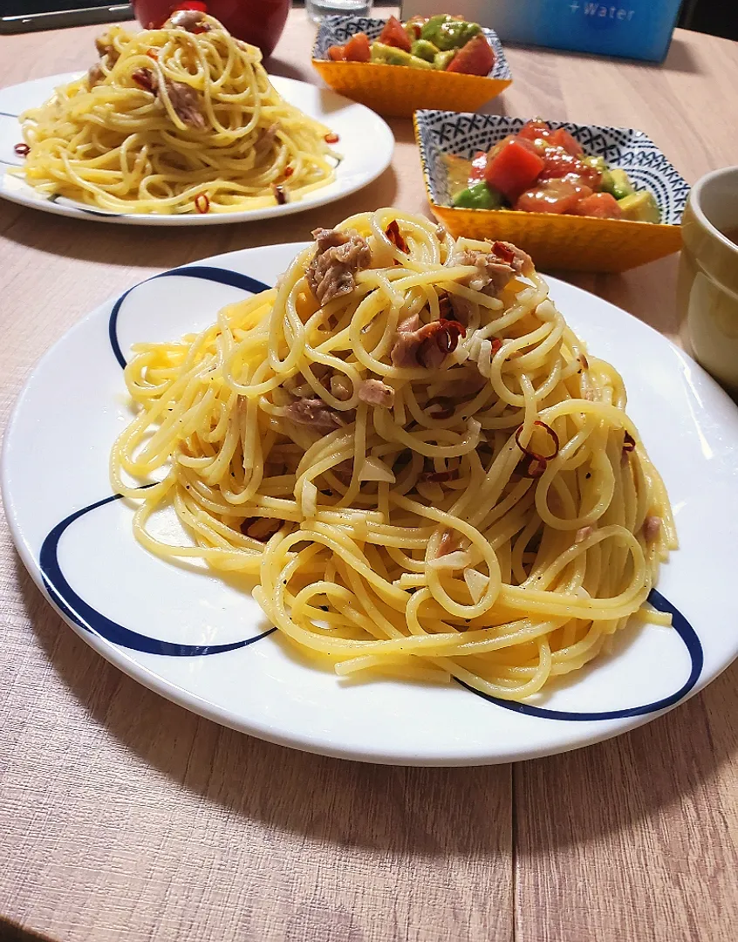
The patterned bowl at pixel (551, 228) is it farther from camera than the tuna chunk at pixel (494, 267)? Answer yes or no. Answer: Yes
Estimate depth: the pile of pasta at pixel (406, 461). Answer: 36.2 cm
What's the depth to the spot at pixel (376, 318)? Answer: 35.3 cm
